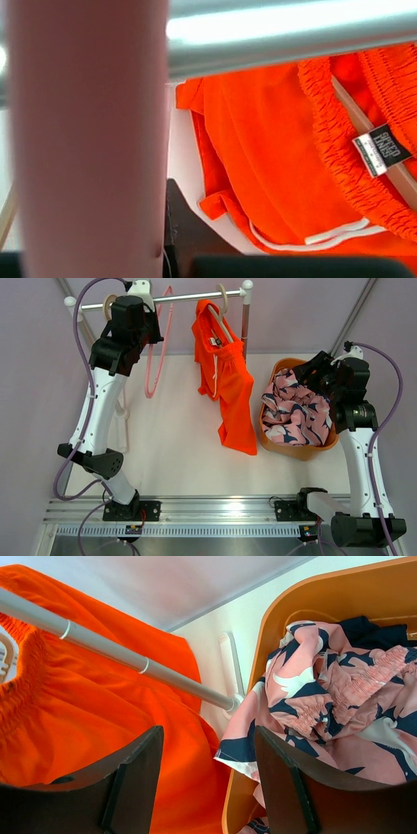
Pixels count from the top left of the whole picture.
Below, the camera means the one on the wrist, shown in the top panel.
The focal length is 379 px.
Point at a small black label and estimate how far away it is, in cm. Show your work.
Pixel: (380, 147)
Opposite edges: (372, 129), (391, 166)
Span in pixels = sqrt((391 - 372)^2 + (166 - 129)^2) = 42 px
Real span: about 3.0 cm
Distance from the camera = focal length * real span / span in pixels = 379 * 3.0 / 42 = 27.1 cm
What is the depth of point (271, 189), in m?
0.428
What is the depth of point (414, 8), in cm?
11.9
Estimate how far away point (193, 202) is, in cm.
59.6
